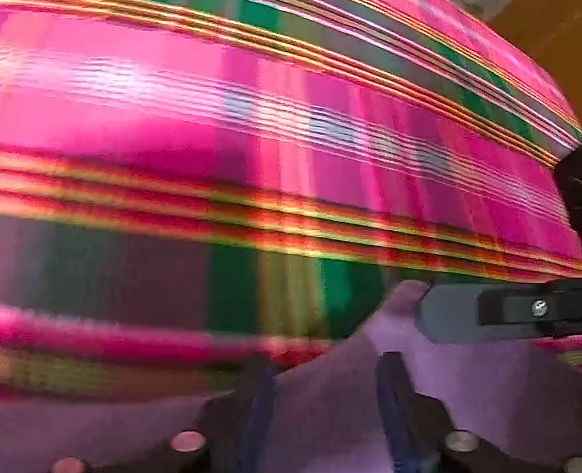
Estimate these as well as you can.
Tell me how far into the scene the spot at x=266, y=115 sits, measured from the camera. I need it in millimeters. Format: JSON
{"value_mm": 207}
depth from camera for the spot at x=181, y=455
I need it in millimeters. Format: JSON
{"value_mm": 71}
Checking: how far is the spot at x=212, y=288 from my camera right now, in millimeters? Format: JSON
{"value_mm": 150}
